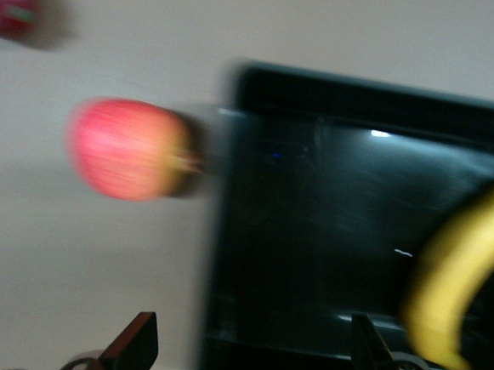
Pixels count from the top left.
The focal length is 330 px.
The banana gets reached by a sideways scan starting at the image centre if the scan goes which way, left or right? Right.
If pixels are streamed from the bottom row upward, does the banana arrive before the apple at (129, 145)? Yes.
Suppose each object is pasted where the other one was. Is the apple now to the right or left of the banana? Right.
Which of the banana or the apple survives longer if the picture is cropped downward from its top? The banana.
